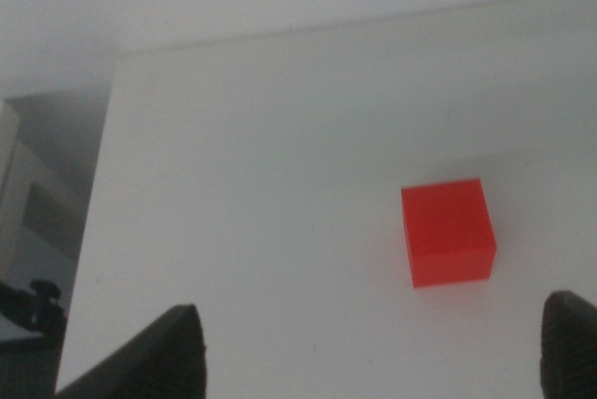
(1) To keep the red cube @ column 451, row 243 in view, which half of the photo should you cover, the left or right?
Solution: left
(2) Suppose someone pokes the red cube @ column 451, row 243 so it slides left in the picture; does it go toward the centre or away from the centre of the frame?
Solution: toward the centre
